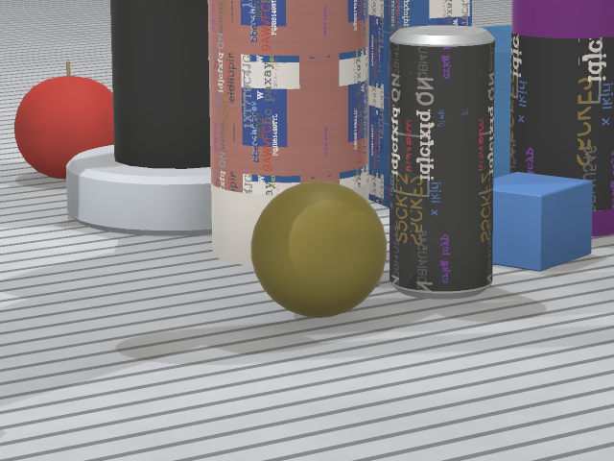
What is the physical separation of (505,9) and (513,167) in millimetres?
1228

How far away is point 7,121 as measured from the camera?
1678 mm

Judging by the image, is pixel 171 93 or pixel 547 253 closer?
pixel 547 253

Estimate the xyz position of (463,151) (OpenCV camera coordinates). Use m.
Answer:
(0.078, -0.039, 1.078)

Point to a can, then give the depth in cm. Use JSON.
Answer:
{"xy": [441, 160], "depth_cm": 107.7}

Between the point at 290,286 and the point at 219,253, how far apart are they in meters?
0.164

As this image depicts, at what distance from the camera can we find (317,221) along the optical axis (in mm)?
1027

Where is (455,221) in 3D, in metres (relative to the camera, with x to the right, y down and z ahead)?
(0.074, -0.005, 1.084)

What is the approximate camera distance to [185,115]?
1.263 metres

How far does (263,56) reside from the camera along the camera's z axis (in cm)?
114.7

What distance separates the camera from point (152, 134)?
4.160ft

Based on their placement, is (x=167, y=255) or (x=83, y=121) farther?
(x=83, y=121)

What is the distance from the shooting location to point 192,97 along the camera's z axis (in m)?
1.263

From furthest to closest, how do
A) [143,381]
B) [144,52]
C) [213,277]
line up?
[144,52], [213,277], [143,381]

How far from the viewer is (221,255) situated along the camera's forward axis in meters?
1.189

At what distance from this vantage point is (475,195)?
3.562 ft

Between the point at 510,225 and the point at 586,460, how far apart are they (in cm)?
33.7

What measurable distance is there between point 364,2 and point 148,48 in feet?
0.506
